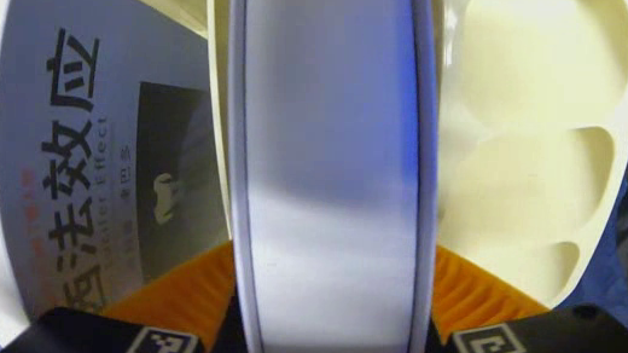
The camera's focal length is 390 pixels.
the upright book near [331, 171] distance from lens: 0.085 meters.
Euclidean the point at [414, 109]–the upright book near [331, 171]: 0.024 meters.
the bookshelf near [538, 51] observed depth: 0.112 meters.
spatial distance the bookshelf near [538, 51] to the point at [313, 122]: 0.091 meters.
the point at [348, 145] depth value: 0.084 meters.
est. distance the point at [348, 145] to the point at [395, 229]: 0.025 meters.
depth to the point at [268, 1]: 0.077 meters.
